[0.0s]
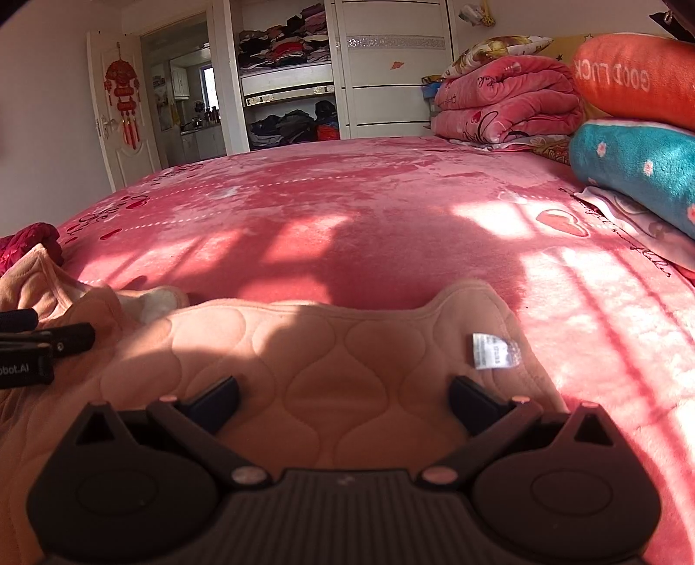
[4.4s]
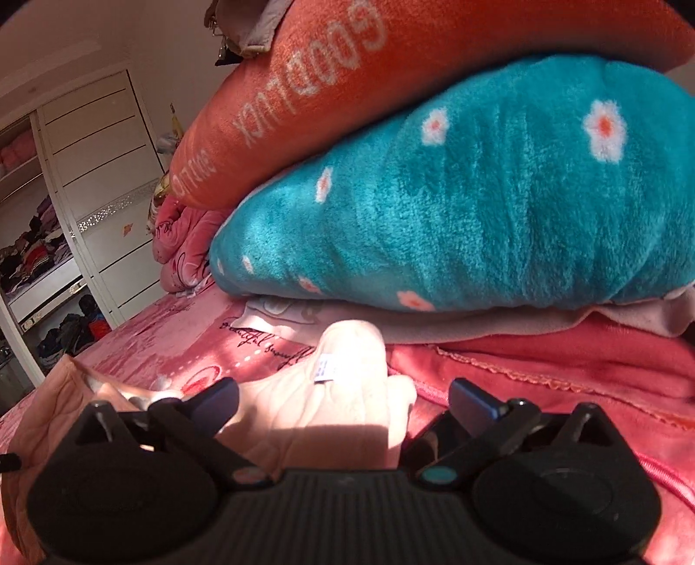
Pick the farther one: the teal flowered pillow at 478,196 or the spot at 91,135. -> spot at 91,135
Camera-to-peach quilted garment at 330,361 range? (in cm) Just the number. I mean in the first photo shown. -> 14.7
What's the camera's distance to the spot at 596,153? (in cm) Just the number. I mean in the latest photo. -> 9.2
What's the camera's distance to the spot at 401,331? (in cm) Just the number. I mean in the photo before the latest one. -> 15.8
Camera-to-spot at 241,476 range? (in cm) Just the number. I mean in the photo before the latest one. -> 5.5
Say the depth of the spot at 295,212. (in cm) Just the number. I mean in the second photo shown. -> 26.5
